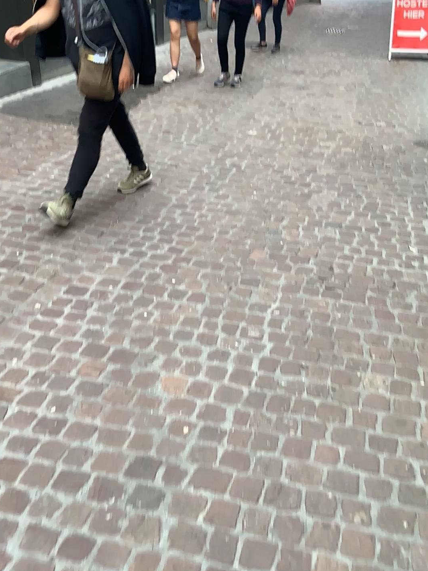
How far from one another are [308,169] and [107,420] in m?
2.88

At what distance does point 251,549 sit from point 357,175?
323 cm

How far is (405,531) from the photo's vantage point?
1.80 meters

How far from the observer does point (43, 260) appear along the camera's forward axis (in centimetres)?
323

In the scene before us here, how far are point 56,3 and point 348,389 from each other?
2572 mm

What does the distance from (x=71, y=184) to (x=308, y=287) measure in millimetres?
1464

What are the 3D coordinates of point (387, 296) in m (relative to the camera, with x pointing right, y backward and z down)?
(0.81, -2.99, 0.05)

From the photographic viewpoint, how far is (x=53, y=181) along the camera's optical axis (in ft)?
13.7

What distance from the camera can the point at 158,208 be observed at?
12.7 feet

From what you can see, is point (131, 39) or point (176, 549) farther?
point (131, 39)

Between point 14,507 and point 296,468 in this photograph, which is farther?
point 296,468

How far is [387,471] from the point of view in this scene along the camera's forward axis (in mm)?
1992

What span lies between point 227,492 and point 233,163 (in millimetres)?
3098

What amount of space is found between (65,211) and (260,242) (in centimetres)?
111

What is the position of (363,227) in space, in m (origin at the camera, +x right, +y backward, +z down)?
(0.87, -3.70, -0.34)

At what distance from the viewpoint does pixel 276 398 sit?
231cm

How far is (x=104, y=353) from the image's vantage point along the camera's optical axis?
100 inches

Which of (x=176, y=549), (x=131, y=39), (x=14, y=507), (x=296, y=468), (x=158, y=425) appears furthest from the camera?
(x=131, y=39)

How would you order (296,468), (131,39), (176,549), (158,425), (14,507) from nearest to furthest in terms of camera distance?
(176,549), (14,507), (296,468), (158,425), (131,39)

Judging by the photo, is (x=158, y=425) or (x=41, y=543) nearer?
(x=41, y=543)

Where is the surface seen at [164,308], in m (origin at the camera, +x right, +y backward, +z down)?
(-0.22, -2.86, 0.10)

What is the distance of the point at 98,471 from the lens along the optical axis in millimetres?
1998

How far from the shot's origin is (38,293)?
116 inches
